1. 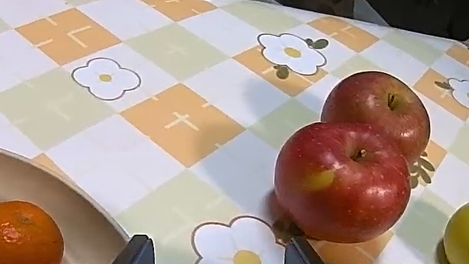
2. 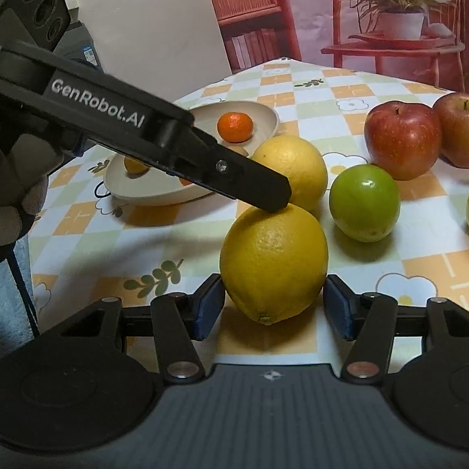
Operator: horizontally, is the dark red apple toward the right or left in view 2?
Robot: right
